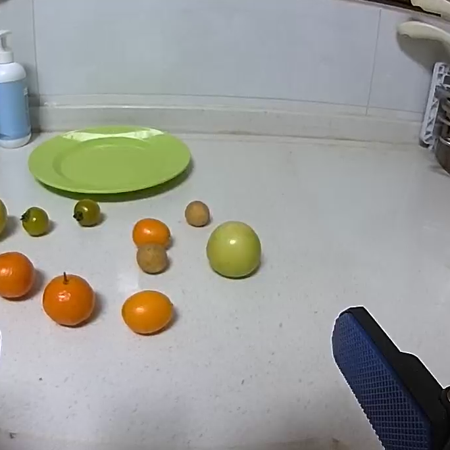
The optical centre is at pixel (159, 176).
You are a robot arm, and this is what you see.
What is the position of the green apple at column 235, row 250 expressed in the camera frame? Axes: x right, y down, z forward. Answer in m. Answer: 0.059, 0.053, 0.339
